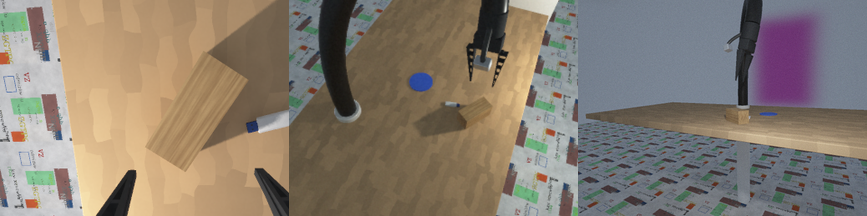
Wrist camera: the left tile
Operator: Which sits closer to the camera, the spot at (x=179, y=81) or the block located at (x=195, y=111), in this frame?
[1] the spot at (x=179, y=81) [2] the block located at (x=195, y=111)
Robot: 2
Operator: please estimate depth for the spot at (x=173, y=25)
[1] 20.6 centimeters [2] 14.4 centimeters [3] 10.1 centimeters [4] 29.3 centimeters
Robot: 4
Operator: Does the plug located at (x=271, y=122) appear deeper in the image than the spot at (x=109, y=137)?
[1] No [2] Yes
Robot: 1
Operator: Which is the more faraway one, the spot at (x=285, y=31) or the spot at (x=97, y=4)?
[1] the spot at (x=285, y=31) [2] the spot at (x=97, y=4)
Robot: 2
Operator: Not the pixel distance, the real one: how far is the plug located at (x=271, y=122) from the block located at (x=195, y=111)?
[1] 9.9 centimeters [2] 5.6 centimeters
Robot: 1
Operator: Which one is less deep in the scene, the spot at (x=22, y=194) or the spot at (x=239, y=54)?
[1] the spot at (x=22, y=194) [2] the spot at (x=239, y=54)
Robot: 2
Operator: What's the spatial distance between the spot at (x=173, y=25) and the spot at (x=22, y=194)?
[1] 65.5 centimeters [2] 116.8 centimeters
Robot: 2
